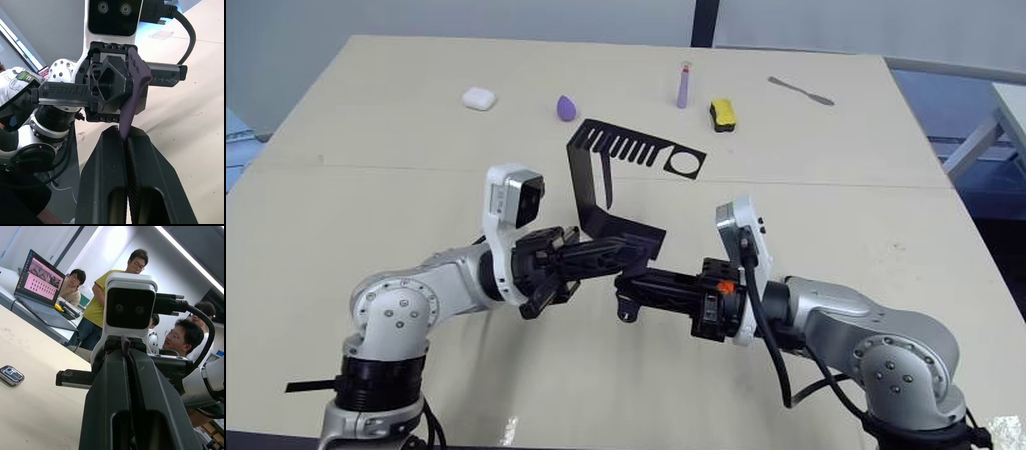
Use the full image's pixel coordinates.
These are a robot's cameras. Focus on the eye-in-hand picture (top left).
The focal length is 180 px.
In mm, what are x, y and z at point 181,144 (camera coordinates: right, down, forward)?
(99, 47, 269)

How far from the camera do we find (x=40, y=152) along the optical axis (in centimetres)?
29.1

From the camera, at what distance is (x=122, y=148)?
72mm

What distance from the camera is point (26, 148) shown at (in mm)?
284

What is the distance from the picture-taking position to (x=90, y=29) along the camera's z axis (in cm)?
14.6

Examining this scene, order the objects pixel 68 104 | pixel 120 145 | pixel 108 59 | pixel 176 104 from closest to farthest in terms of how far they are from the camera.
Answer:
pixel 120 145, pixel 108 59, pixel 68 104, pixel 176 104

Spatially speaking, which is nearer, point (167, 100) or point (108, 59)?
point (108, 59)

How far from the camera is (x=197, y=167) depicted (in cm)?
23.2

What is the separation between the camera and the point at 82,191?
62mm

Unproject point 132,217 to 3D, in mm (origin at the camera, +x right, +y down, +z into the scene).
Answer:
(7, 39, 69)

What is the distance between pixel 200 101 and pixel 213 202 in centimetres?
16.6

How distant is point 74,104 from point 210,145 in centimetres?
19.4

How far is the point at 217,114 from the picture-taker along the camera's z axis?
27.4 centimetres

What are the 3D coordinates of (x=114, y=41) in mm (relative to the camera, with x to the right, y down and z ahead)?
(2, -59, 153)

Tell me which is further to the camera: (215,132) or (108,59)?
(215,132)

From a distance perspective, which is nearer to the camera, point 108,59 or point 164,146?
point 108,59

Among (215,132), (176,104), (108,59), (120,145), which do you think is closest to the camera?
(120,145)

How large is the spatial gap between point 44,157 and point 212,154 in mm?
247

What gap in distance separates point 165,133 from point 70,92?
0.206 meters

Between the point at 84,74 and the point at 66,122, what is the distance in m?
0.155

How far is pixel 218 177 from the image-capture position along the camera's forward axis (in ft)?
0.694

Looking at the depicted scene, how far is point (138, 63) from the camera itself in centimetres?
7.8

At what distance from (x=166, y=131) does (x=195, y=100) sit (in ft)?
0.250
